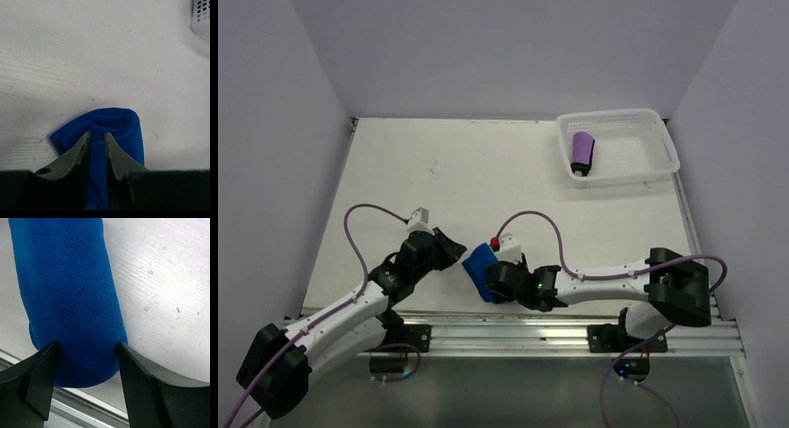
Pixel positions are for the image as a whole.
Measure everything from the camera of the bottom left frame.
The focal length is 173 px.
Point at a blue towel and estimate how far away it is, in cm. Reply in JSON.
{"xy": [68, 296], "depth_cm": 13.5}
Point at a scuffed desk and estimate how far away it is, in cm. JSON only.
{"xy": [173, 305], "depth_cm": 17.0}
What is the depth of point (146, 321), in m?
0.176
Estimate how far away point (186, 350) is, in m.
0.176
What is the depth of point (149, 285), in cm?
17.0
